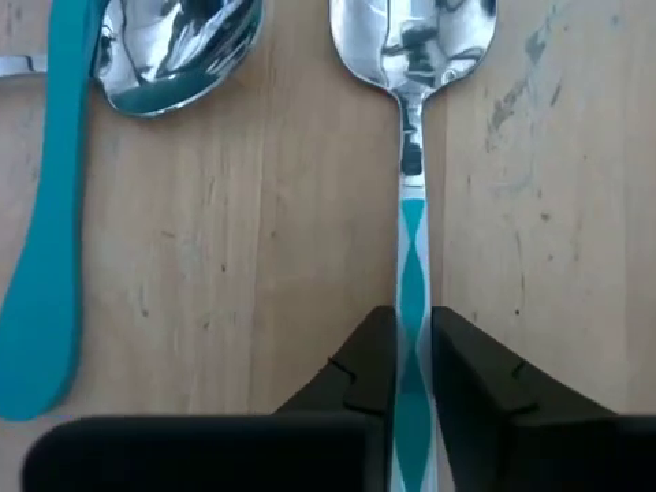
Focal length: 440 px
The picture puts the spoon handle at (x=412, y=246) at a depth of 104 millimetres.
From the viewpoint of this photo, the spot at (x=138, y=372) is 115 millimetres away.
Taking depth into account, the spoon handle at (x=412, y=246) and the spot at (x=181, y=120) are 66 millimetres apart.
The straight-line distance between the spot at (x=573, y=245) and the spot at (x=347, y=49) is 71 millimetres.
The spot at (x=29, y=120) is at a depth of 123 millimetres.
The spot at (x=522, y=331) sits 99 millimetres from the camera.
The camera sees the spot at (x=453, y=79) at a depth of 103 millimetres.
